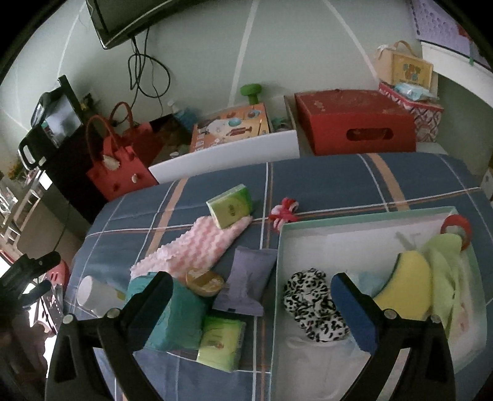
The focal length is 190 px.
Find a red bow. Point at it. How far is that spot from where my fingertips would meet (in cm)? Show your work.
Where the fingertips would meet: pixel (251, 269), depth ≈ 12.9 cm
Red bow: pixel (284, 212), depth ≈ 26.0 cm
Ahead = object depth - fingertip depth = 26.0 - 12.9 = 13.1 cm
Right of the fingertips ≈ 4.7 cm
Down from the fingertips ≈ -4.3 cm
Straight-line distance = √(ahead² + right² + down²) = √(13.1² + 4.7² + (-4.3)²) = 14.6 cm
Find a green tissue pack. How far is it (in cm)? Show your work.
Location: (229, 210)
Edges: (213, 216), (250, 197)
Apparent size = √((250 - 213)² + (216 - 197)²) = 42 px
True size ≈ 6.4 cm
Distance = focal length × true size / apparent size = 190 × 6.4 / 42 = 29.0 cm
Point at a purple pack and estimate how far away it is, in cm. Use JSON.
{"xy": [249, 277], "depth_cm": 21.7}
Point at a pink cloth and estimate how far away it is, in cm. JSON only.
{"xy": [191, 250], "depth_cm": 27.8}
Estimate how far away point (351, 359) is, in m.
0.137
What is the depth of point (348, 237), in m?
0.228
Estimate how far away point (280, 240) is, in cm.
22.4
